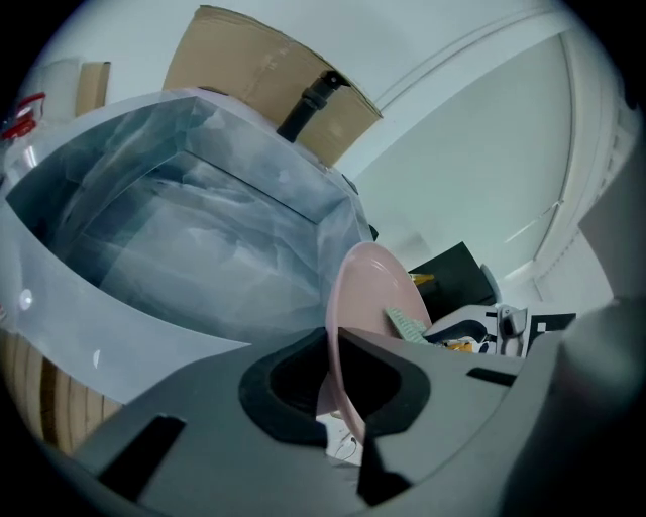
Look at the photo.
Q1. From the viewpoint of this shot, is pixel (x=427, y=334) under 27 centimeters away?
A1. Yep.

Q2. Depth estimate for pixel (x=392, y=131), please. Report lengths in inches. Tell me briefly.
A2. The range from the camera to pixel (x=392, y=131) is 13.9 inches.

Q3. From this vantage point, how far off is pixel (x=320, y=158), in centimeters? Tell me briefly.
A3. Pixel (x=320, y=158) appears at a camera distance of 37.9 centimeters.

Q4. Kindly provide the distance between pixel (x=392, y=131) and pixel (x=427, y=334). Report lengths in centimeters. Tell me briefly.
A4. Straight-line distance, pixel (x=392, y=131) to pixel (x=427, y=334): 50.6 centimeters.

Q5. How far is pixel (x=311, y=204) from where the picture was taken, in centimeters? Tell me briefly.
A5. The z-distance from the camera to pixel (x=311, y=204) is 37.8 centimeters.

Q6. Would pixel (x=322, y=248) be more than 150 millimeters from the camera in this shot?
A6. Yep.

